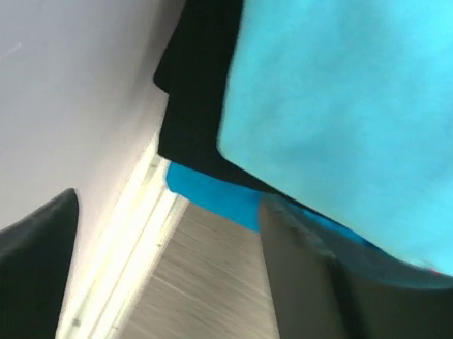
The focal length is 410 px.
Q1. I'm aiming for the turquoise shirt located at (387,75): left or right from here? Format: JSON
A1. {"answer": "right"}

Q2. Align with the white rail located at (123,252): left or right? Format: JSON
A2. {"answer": "left"}

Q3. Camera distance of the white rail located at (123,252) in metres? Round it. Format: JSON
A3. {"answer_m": 0.38}

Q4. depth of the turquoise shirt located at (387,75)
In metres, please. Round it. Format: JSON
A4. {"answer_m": 0.16}

